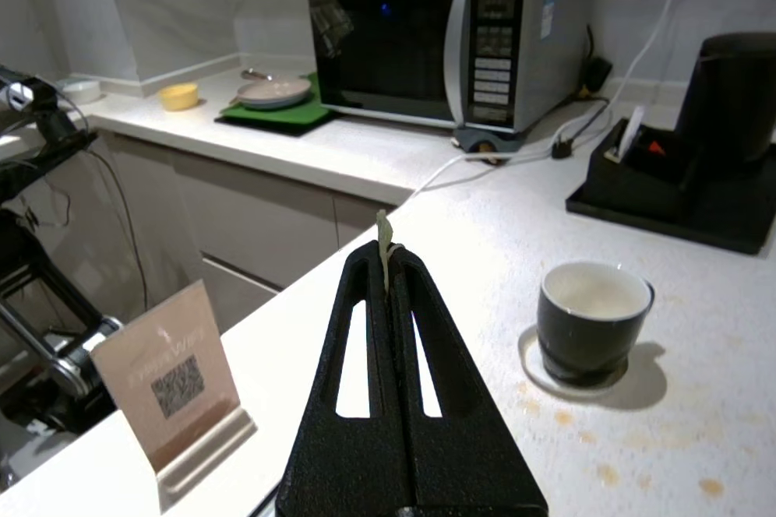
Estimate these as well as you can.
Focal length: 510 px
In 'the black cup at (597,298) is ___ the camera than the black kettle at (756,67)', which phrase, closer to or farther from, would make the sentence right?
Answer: closer to
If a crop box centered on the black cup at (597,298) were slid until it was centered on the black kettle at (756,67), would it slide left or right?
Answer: right
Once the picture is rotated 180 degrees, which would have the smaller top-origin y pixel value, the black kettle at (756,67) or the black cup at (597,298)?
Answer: the black cup
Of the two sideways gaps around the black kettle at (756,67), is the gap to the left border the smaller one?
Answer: no
